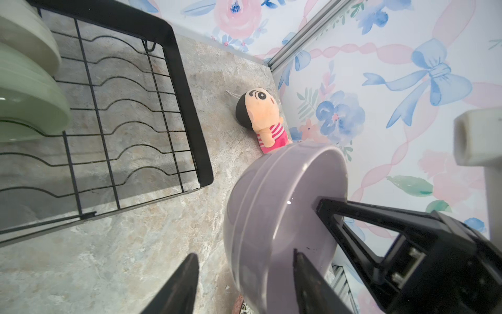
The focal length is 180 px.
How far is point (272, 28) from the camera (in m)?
0.536
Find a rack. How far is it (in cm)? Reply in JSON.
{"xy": [166, 151], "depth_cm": 31.5}
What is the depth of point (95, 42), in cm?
28.4
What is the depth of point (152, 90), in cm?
32.1
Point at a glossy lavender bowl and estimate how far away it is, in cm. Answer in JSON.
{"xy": [272, 223], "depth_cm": 9.1}
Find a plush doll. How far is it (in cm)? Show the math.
Position in the image: (257, 109)
Edges: (245, 127), (279, 113)
Span in the image = √((279 − 245)² + (127 − 113)²) = 37 px
Actual span ≈ 8.9 cm
Distance from the camera = focal length × actual span / span in the image = 180 × 8.9 / 37 = 43.3 cm
